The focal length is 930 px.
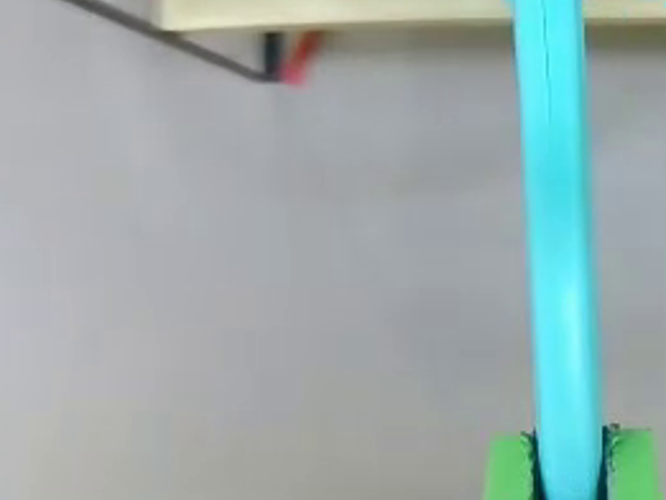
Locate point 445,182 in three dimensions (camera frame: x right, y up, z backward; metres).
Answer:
(0.067, 0.041, -0.557)

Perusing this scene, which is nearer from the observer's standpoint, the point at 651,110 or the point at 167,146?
the point at 651,110

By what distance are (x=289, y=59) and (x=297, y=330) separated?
17.0cm

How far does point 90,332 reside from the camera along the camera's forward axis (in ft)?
2.05

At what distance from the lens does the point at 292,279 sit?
1.918 ft

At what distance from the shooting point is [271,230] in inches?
23.10

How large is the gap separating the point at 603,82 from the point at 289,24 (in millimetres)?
214

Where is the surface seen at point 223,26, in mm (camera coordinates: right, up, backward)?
(-53, 102, -419)

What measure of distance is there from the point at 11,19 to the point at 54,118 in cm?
8.5

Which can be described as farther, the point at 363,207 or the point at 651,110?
the point at 363,207

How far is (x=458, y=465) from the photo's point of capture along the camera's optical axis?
0.56m

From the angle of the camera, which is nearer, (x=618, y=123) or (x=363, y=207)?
(x=618, y=123)

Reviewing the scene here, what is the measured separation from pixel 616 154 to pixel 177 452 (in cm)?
34.5

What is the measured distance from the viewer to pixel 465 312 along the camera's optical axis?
557 mm

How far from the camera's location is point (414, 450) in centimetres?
56.8

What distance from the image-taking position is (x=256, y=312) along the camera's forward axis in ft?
1.94

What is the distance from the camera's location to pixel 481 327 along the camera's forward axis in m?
0.55

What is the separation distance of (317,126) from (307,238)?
2.76 inches

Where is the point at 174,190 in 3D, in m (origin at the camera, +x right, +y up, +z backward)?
(-0.105, 0.038, -0.604)

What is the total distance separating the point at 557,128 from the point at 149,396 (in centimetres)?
52.5

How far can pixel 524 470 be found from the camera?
132 mm
